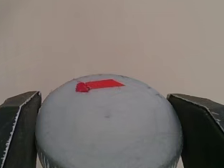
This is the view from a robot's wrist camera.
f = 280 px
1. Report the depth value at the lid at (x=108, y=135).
3.2 inches
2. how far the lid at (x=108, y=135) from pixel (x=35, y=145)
0.9 inches
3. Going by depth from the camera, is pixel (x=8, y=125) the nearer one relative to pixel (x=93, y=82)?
Yes
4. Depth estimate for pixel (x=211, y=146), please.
2.9 inches
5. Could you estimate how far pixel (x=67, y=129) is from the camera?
3.2 inches
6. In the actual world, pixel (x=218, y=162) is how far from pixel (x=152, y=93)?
1.3 inches
